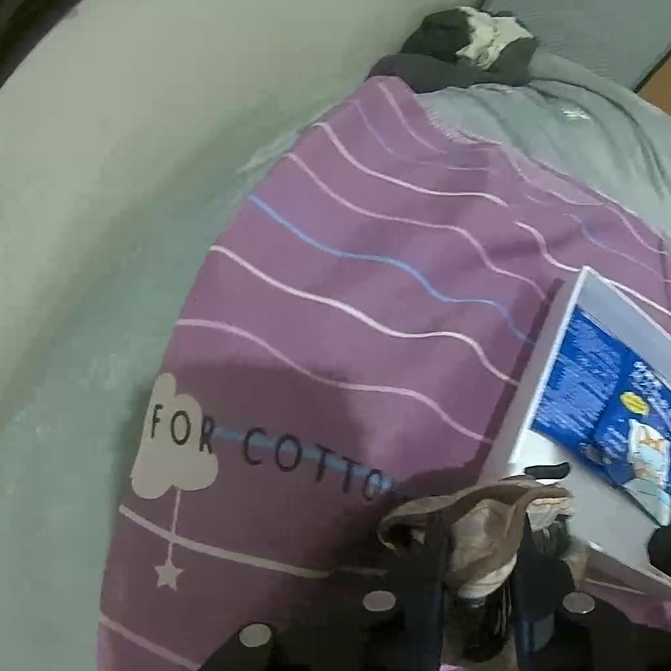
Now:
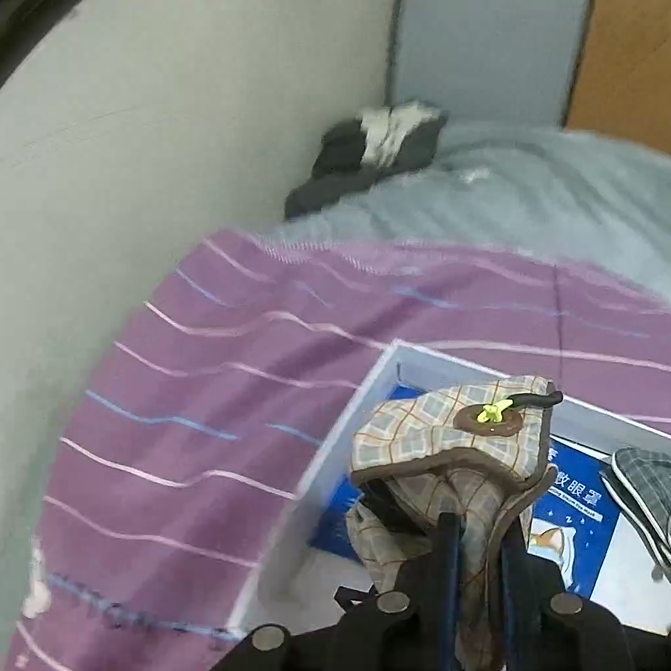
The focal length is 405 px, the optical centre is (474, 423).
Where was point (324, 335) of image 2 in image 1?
[523, 233]
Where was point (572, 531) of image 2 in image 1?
[668, 444]
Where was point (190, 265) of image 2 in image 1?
[363, 102]
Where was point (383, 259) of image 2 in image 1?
[537, 175]
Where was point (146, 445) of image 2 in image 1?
[348, 282]
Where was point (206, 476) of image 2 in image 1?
[441, 335]
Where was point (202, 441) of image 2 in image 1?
[425, 300]
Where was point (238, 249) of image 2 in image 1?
[405, 106]
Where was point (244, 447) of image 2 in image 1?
[466, 316]
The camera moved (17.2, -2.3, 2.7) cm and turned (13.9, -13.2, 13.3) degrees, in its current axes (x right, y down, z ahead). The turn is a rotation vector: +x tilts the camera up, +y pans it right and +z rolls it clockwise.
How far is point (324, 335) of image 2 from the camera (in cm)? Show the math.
Match in image 1: (523, 233)
Lens distortion: too large to triangulate
Depth by eye ≈ 24.8 cm
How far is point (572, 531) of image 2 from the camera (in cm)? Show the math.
Match in image 1: (668, 444)
Lens distortion: too large to triangulate
Depth by eye ≈ 22.5 cm
